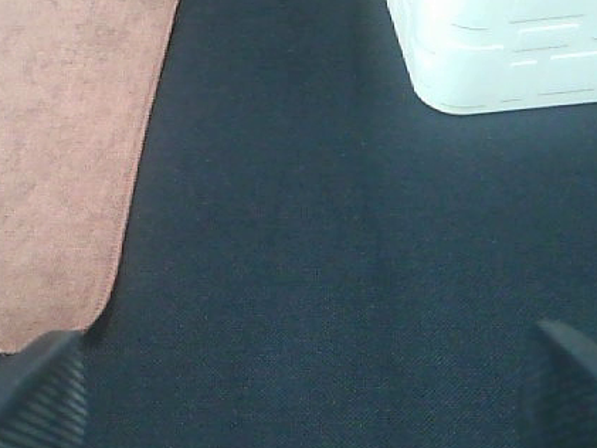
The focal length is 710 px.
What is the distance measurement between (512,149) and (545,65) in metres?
0.057

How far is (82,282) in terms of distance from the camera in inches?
16.38

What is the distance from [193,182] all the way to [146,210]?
0.117 ft

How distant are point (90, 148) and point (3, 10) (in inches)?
7.00

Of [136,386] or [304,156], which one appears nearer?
[136,386]

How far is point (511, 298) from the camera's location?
0.405 meters

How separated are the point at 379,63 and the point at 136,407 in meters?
0.301

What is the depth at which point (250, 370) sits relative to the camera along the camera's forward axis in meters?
0.382

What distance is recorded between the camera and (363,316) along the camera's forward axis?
0.400m

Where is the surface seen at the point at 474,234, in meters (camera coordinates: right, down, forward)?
(0.107, 0.006, 0.431)

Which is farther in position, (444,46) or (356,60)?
(356,60)

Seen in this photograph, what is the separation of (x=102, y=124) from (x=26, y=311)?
0.485ft

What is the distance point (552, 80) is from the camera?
0.464m

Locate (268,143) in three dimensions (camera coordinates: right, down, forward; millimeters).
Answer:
(-20, -54, 479)

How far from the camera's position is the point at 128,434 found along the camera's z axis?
0.363 metres

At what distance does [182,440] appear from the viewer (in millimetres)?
361

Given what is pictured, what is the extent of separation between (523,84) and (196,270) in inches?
9.60

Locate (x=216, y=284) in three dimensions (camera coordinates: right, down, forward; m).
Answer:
(-0.048, 0.035, 0.414)

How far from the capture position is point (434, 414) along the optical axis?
36.6 cm

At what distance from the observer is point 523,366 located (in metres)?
0.380

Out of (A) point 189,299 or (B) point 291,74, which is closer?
(A) point 189,299
